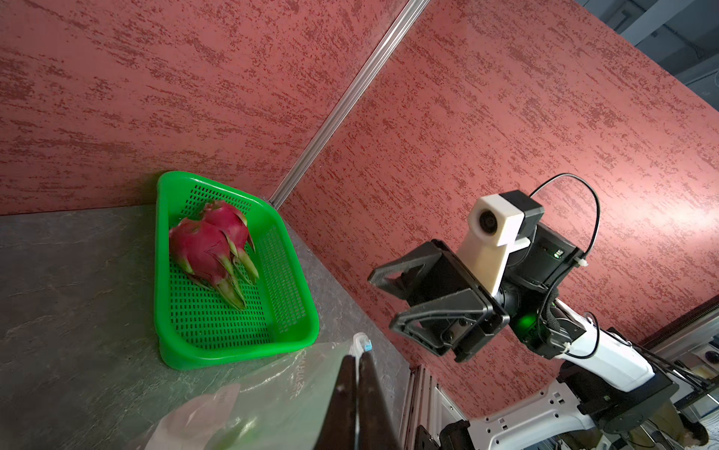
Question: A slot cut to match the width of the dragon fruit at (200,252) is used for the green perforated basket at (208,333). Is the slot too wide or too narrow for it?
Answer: Too narrow

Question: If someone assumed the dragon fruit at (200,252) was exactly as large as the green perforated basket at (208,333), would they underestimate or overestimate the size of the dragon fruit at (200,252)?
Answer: Overestimate

